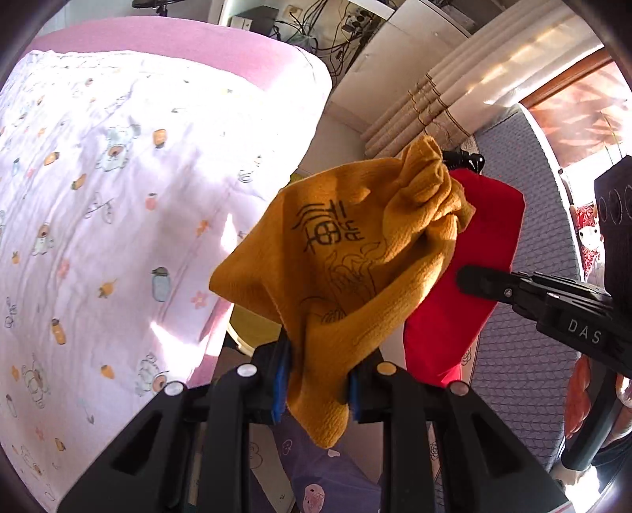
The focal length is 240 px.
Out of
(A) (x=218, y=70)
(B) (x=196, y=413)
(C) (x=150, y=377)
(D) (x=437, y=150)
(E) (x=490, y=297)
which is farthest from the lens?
(A) (x=218, y=70)

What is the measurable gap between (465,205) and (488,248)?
0.050 metres

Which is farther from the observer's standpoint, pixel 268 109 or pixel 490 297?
pixel 268 109

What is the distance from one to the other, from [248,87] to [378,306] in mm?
286

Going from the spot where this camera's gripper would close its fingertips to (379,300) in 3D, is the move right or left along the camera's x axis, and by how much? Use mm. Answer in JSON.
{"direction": "right", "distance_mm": 22}

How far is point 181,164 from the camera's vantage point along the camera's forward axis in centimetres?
17.9

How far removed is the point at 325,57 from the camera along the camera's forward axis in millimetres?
918

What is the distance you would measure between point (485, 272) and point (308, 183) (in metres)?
0.115

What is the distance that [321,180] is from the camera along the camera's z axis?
9.8cm

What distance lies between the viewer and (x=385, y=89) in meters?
0.762

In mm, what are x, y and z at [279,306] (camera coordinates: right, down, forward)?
(-15, 16, 96)

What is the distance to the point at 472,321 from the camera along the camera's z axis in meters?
0.133

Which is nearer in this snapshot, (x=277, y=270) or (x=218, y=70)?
(x=277, y=270)

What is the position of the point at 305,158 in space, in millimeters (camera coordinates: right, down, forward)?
(-42, -421, 887)

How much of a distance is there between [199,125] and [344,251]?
0.204 m

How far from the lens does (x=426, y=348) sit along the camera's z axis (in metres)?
0.152

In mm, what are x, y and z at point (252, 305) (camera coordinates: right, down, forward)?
(-31, 19, 114)

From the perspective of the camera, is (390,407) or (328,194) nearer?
(390,407)

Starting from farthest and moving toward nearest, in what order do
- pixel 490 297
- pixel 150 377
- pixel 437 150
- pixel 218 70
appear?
pixel 218 70
pixel 150 377
pixel 490 297
pixel 437 150

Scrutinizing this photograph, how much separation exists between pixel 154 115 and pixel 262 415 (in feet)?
0.887

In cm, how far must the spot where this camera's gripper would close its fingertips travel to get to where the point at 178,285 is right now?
12.1

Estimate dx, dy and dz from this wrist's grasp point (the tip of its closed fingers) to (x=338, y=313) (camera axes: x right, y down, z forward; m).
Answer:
(0.009, -0.016, -0.035)

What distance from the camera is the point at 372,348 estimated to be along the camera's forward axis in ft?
0.261

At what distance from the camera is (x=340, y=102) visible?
36.01 inches

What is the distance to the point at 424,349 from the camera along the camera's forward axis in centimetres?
15.3

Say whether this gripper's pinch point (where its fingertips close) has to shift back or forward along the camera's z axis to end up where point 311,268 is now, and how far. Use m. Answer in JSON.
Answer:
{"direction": "back", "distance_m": 0.032}

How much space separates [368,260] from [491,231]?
0.087m
